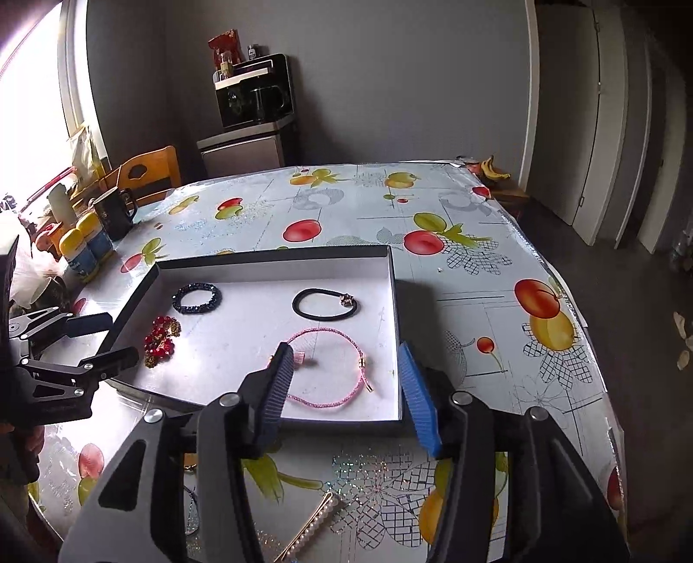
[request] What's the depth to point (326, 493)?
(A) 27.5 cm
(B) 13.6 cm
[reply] (B)
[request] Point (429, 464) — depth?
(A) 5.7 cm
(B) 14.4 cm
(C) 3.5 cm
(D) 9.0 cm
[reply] (B)
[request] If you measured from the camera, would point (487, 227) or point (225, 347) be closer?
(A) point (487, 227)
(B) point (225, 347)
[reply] (B)
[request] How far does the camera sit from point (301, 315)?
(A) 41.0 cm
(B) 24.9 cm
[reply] (B)
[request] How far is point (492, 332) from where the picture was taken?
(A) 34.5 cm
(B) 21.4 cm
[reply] (B)
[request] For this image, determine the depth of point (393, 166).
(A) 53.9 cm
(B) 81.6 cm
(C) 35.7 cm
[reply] (A)
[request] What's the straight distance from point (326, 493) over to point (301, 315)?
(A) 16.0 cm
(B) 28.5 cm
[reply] (A)
